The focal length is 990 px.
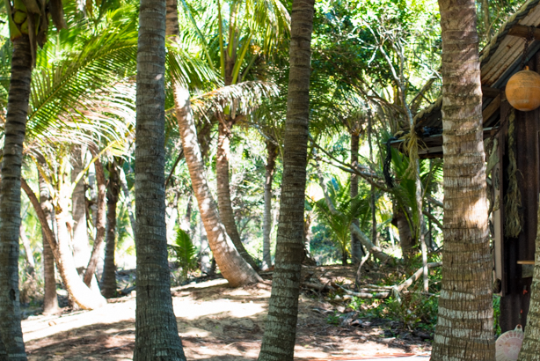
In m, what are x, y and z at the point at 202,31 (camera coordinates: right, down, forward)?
(-1.33, -2.97, 19.75)

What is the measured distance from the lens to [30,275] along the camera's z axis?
29.1 metres

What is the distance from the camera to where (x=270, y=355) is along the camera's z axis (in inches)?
342

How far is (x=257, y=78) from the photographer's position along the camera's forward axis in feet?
67.0

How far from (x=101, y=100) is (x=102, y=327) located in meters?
3.98

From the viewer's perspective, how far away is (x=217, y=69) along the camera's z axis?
20.7 meters

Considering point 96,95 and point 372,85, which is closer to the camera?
point 96,95

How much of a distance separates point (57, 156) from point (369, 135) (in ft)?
20.8

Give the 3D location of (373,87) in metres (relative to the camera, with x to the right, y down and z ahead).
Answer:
(1.94, -1.74, 18.43)

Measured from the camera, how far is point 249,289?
17509 mm

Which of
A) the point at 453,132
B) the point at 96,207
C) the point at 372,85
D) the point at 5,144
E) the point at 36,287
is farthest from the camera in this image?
the point at 36,287

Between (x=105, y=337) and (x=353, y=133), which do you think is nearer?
(x=105, y=337)

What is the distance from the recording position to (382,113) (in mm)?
19143

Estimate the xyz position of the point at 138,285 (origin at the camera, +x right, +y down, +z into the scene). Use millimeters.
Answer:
(-1150, 922, 8758)

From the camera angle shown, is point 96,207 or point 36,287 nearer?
point 96,207

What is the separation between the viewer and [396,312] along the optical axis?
16652 millimetres

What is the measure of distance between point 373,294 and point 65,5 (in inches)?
316

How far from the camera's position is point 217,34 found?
19.4 metres

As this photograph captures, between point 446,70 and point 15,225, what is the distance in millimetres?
5127

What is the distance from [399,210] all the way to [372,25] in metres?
3.84

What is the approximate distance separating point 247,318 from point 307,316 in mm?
1327

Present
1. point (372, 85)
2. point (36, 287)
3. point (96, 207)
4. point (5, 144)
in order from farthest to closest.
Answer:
point (36, 287)
point (96, 207)
point (372, 85)
point (5, 144)

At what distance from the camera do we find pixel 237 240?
20393 mm
